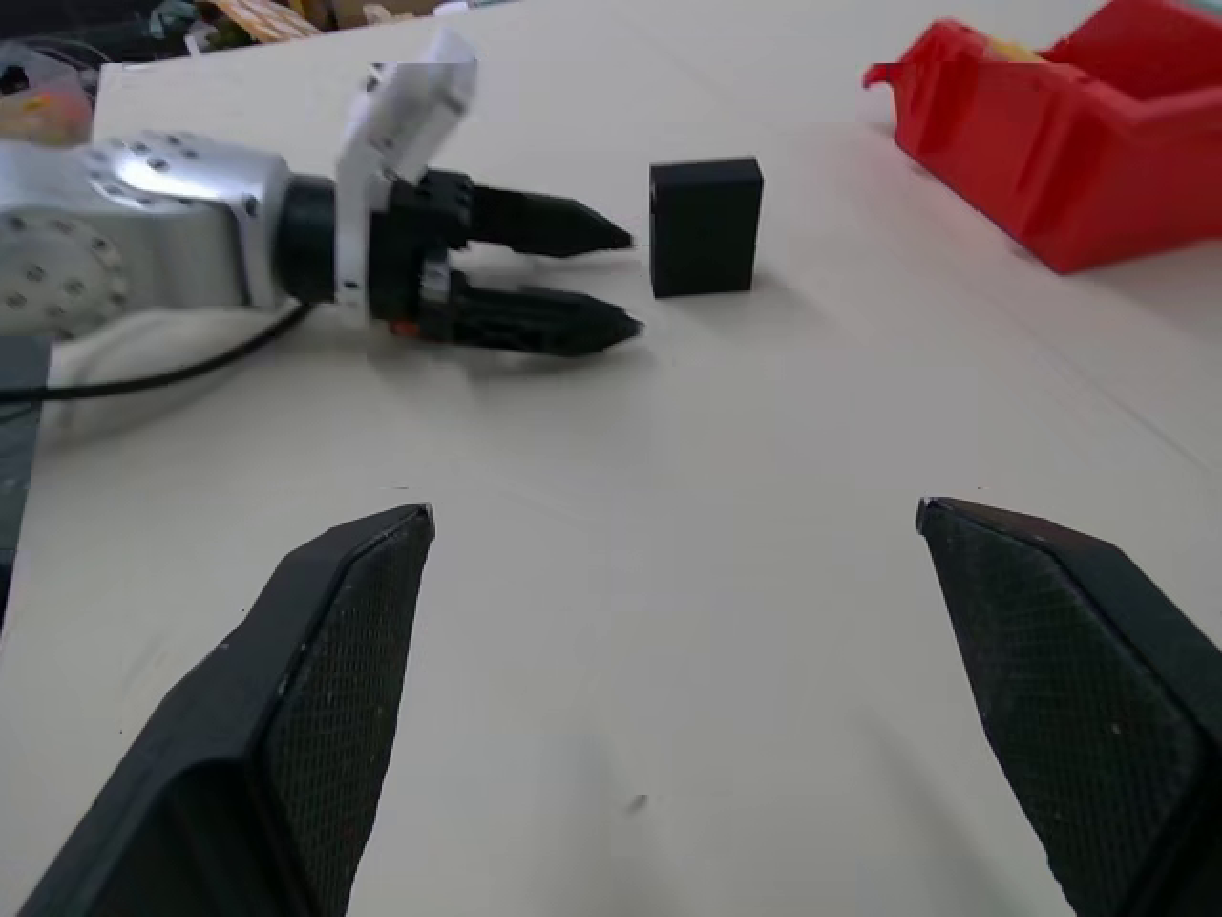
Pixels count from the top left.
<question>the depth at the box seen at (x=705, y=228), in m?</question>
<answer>Approximately 0.319m.</answer>
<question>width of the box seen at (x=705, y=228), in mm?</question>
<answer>Approximately 46mm.</answer>
